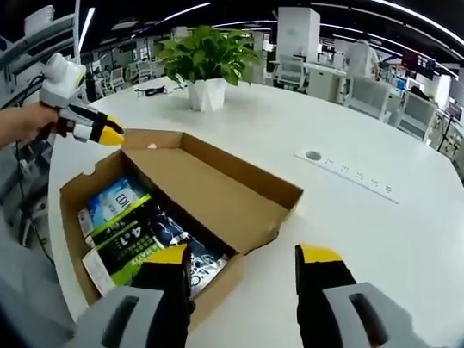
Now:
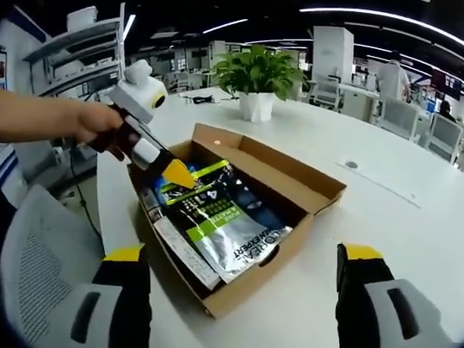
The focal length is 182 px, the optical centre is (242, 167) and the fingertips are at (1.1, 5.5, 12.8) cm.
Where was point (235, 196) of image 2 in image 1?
[157, 231]
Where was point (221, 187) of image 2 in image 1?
[145, 222]
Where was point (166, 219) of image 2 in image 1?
[95, 252]
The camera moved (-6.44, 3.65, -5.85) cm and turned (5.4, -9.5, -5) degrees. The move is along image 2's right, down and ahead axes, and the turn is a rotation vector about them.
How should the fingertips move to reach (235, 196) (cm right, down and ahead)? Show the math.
Same point in image 1: (157, 231)
Lens distortion: too large to triangulate
Depth ≈ 25.2 cm
Right of the camera = (x − centre x) × depth / focal length = (235 − 242) × 25.2 / 182 = -1.0 cm
Down from the camera = (y − centre y) × depth / focal length = (196 − 167) × 25.2 / 182 = 4.0 cm
Offset = (right, down, depth) − fingertips = (-1.0, 4.0, 25.2) − (1.1, 5.5, 12.8) = (-2.1, -1.5, 12.4) cm
If I closed now, would that point be between the fingertips? no
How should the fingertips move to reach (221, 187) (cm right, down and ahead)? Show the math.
Same point in image 1: (145, 222)
Lens distortion: too large to triangulate
Depth ≈ 25.8 cm
Right of the camera = (x − centre x) × depth / focal length = (221 − 242) × 25.8 / 182 = -3.0 cm
Down from the camera = (y − centre y) × depth / focal length = (187 − 167) × 25.8 / 182 = 2.8 cm
Offset = (right, down, depth) − fingertips = (-3.0, 2.8, 25.8) − (1.1, 5.5, 12.8) = (-4.1, -2.7, 13.0) cm
If I closed now, would that point be between the fingertips? no
